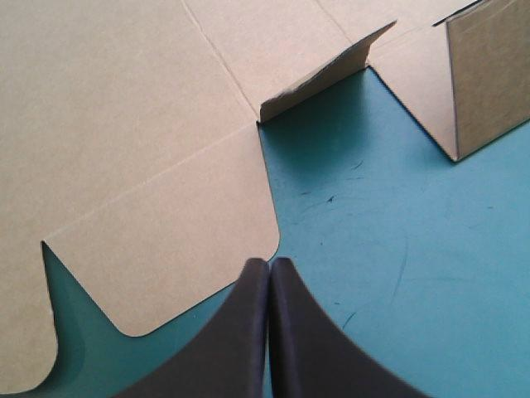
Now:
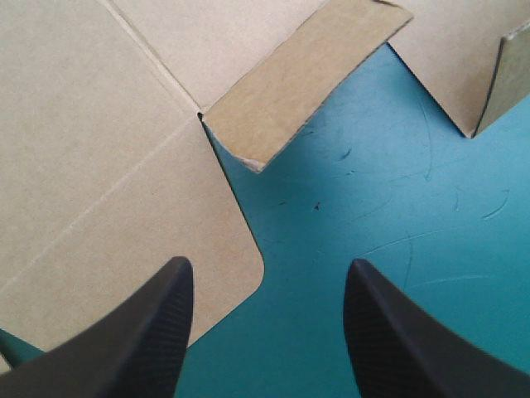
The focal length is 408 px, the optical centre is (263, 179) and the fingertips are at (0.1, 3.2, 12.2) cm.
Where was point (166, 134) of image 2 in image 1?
[228, 130]
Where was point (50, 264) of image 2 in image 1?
[117, 209]
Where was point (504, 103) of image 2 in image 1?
[473, 117]
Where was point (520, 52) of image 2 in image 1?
[465, 45]
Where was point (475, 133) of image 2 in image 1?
[459, 153]
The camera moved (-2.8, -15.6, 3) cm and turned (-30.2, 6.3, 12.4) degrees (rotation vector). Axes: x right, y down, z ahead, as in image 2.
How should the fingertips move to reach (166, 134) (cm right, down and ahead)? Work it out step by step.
In image 1: (228, 130)
Lens distortion: small
Corrected for the turn = (228, 130) rotated by (30.2, -6.3, -12.4) degrees = (127, -113)
Shift in y = -113 - 134 = -247 px
Pixels from centre = -113 - 179 = -292 px
Depth = (focal length × move down - pixels from centre × move ahead) / shift = (408 × (-15.6) - (-292) × 3) / (-247) = (-6364.8 - (-876)) / (-247) = -5488.8 / (-247) = 22.2 cm
Right of the camera = (x - centre x) × depth / focal length = (166 - 263) × 22.2 / 408 = -5.3 cm
Down from the camera = (y - centre y) × depth / focal length = (134 - 179) × 22.2 / 408 = -2.4 cm
From the fingertips = (right, down, depth) - fingertips = (-5.3, -2.4, 22.2) - (0.1, 3.2, 12.2) = (-5.4, -5.6, 10.0) cm
Would the fingertips close on that exact spot? no
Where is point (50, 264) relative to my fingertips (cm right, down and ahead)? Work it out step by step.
In image 1: (117, 209)
Lens distortion: small
Corrected for the turn = (117, 209) rotated by (30.2, -6.3, -12.4) degrees = (34, 21)
Shift in y = 21 - 264 = -243 px
Pixels from centre = 21 - 179 = -158 px
Depth = (focal length × move down - pixels from centre × move ahead) / shift = (408 × (-15.6) - (-158) × 3) / (-243) = (-6364.8 - (-474)) / (-243) = -5890.8 / (-243) = 24.2 cm
Right of the camera ≈ -12.5 cm
Down from the camera ≈ 4.9 cm
From the fingertips = (right, down, depth) - fingertips = (-12.5, 4.9, 24.2) - (0.1, 3.2, 12.2) = (-12.6, 1.7, 12.0) cm
Would the fingertips close on that exact spot? no
